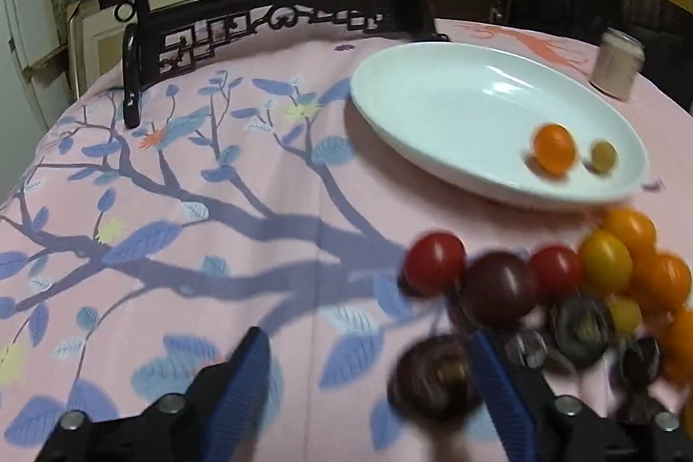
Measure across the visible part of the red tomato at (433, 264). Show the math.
Physical size: about 3.2 cm
Edge pixels: (414, 291), (454, 235)
Apparent size = sqrt((454 - 414)^2 + (291 - 235)^2) = 69 px
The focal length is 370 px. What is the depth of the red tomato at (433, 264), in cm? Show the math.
Distance = focal length * physical size / apparent size = 370 * 3.2 / 69 = 17.2 cm
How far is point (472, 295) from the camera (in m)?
0.154
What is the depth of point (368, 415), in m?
0.138
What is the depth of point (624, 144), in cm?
26.1
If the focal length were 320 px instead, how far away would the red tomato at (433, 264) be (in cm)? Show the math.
Distance = focal length * physical size / apparent size = 320 * 3.2 / 69 = 14.8 cm
